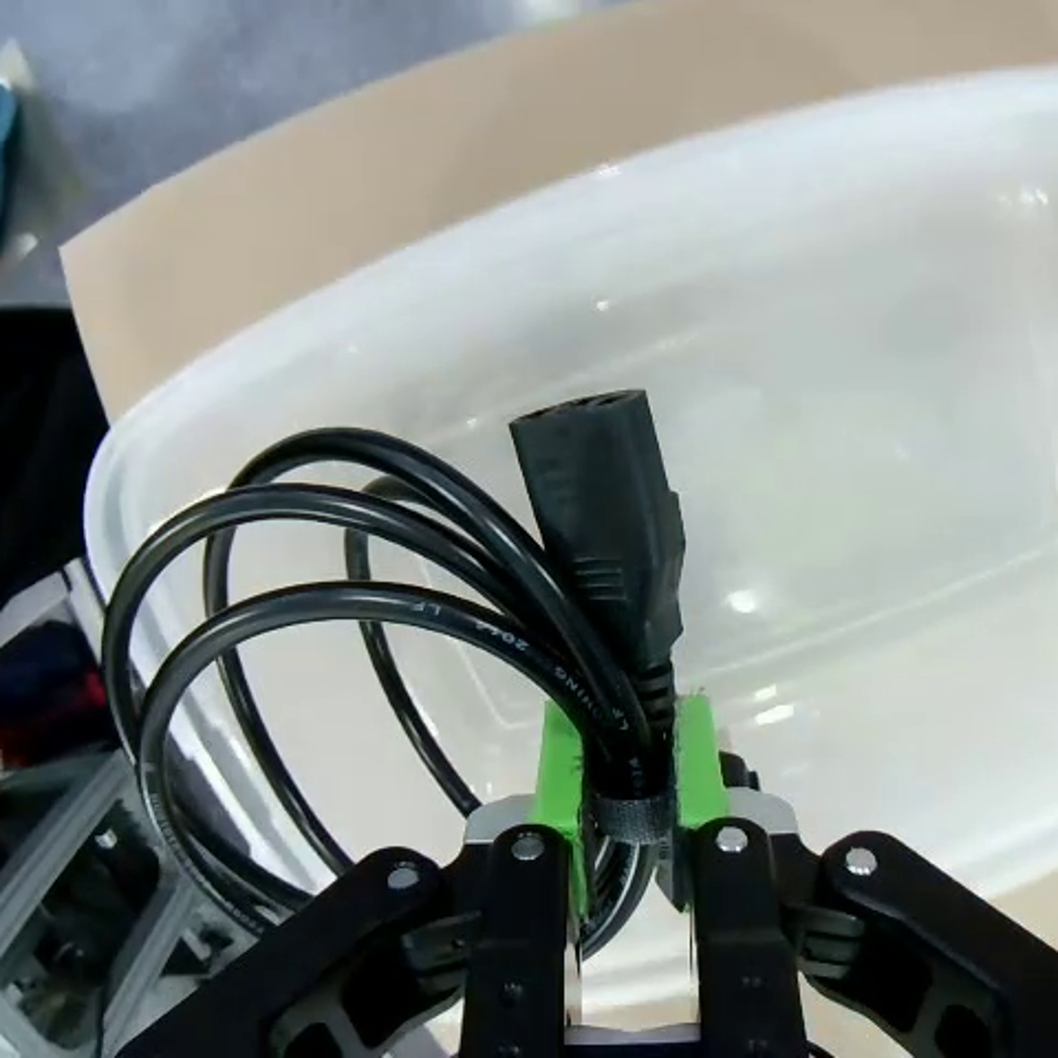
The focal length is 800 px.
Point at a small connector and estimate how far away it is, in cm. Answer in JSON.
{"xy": [587, 452], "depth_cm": 12.8}
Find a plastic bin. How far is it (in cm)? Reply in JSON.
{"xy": [975, 342], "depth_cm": 26.0}
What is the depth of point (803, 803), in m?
0.331
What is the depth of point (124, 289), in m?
0.257
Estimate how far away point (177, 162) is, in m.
1.023
